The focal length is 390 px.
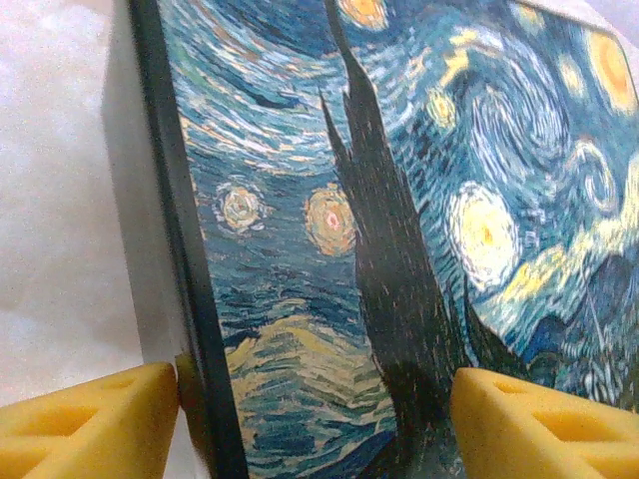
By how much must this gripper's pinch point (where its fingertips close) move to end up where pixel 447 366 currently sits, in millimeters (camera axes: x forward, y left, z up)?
(3, -33, 4)

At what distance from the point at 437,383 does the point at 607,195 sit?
0.122 meters

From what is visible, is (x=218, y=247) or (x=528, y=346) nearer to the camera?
(x=218, y=247)

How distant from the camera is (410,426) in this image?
0.292 ft

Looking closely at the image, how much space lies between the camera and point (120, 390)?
77mm

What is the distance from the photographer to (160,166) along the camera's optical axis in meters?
0.071

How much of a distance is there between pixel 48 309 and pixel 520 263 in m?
0.151

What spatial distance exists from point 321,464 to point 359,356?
2.2 cm

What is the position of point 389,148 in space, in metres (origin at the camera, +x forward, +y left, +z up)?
(0.099, -0.019, 0.024)

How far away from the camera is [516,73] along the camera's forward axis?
0.455 feet

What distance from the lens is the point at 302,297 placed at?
0.080 metres

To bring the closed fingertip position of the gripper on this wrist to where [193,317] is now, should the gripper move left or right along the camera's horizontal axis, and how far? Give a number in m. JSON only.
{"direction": "left", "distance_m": 0.022}

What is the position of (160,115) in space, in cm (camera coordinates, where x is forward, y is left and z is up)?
(7.2, 2.8, 2.3)

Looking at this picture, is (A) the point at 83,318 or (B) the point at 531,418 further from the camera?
(A) the point at 83,318

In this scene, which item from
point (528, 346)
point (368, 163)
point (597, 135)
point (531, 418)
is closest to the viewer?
point (531, 418)

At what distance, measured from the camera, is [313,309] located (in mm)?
81

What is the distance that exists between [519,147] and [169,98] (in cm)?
11.1

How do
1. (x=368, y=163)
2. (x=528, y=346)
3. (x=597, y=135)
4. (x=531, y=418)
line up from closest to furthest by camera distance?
(x=531, y=418), (x=368, y=163), (x=528, y=346), (x=597, y=135)

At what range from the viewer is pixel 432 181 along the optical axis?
0.105 m

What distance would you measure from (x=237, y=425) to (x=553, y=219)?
0.400ft

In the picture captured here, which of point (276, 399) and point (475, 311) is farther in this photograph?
point (475, 311)

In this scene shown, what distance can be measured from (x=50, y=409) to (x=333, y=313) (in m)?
0.056

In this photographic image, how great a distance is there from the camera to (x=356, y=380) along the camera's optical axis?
83 mm

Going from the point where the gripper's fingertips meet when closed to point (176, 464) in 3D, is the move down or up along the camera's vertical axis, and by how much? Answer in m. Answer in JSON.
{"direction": "down", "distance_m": 0.045}

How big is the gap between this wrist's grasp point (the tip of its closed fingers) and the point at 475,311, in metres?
0.047

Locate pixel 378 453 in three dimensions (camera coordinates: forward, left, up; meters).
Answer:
(0.084, -0.014, -0.045)

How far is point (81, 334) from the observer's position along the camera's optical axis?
0.131m
